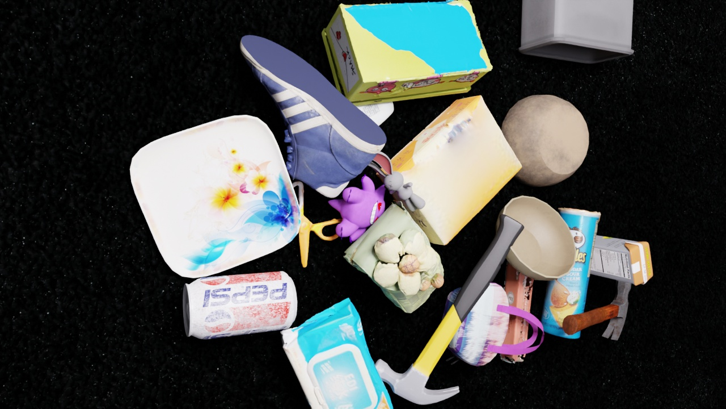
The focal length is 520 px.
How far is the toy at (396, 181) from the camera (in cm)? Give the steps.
Edge pixels: (373, 157), (420, 209)
Real size parallel to the image plane ≈ 9.8 cm
Apparent size = √((420 - 373)² + (209 - 157)²) = 70 px
Distance from the camera = focal length · real size / apparent size = 520 · 9.8 / 70 = 72.8 cm
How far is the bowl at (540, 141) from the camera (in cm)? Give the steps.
Edge pixels: (544, 94), (544, 186)
Real size parallel to the image plane ≈ 15.9 cm
Apparent size = 186 - 94 = 92 px
Distance from the camera = focal length · real size / apparent size = 520 · 15.9 / 92 = 89.9 cm
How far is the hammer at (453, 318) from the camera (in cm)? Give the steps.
Edge pixels: (522, 225), (388, 383)
Real size parallel to the image plane ≈ 31.9 cm
Apparent size = √((522 - 388)² + (383 - 225)²) = 207 px
Distance from the camera = focal length · real size / apparent size = 520 · 31.9 / 207 = 80.1 cm
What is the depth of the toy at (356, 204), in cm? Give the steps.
Edge pixels: (335, 233), (383, 185)
Real size parallel to the image plane ≈ 9.9 cm
Apparent size = √((383 - 335)² + (233 - 185)²) = 68 px
Distance from the camera = focal length · real size / apparent size = 520 · 9.9 / 68 = 75.7 cm
